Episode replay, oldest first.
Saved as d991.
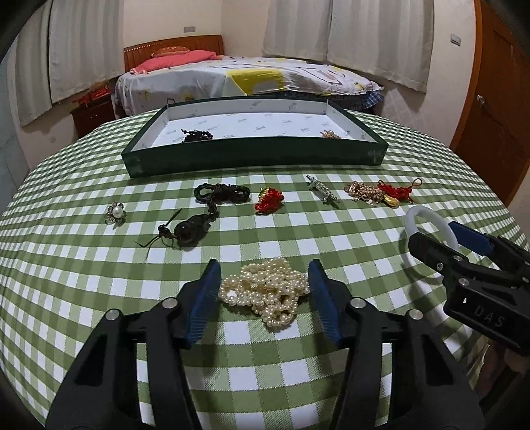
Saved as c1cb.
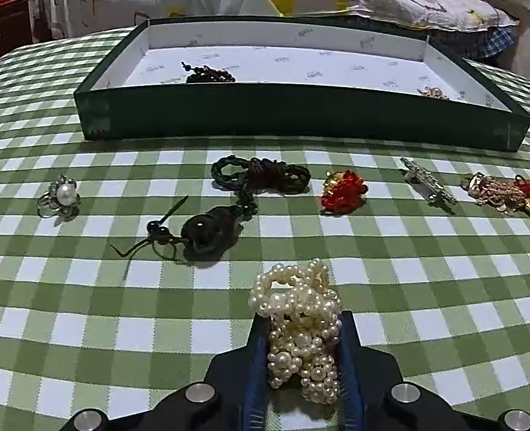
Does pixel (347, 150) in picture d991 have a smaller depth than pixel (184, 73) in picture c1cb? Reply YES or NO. YES.
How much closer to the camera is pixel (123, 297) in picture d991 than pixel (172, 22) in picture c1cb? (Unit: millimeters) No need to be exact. 253 millimeters.
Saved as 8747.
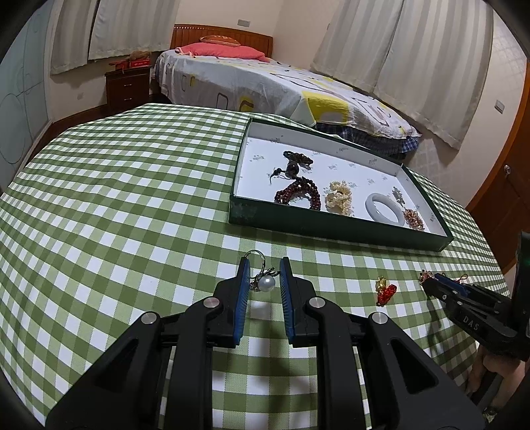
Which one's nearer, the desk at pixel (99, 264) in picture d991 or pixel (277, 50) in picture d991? The desk at pixel (99, 264) in picture d991.
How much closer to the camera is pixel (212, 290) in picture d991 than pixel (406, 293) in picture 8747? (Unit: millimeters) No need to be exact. 74 millimeters.
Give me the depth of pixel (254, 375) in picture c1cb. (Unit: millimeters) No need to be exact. 87 millimeters.
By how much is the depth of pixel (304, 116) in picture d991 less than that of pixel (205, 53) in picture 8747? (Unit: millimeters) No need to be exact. 1031 millimeters.
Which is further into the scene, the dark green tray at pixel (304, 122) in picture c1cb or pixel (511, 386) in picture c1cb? The dark green tray at pixel (304, 122) in picture c1cb.
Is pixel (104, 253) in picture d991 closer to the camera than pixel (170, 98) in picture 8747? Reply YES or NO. YES.
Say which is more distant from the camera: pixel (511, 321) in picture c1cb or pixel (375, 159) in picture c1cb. Pixel (375, 159) in picture c1cb.
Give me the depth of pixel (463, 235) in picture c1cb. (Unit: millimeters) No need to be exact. 175 millimeters.
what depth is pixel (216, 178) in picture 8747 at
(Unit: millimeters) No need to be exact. 238 millimeters.
